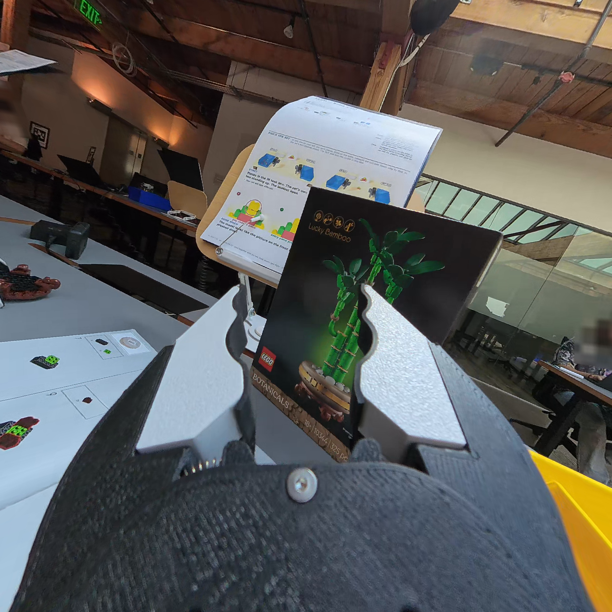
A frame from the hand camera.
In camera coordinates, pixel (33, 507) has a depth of 15.3 cm.
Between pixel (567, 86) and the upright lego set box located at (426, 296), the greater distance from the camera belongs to pixel (567, 86).
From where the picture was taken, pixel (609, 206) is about 311.8 cm away.
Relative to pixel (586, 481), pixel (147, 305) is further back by 24.1 cm.
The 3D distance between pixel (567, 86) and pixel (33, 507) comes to 460.6 cm.
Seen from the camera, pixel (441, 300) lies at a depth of 21.3 cm.
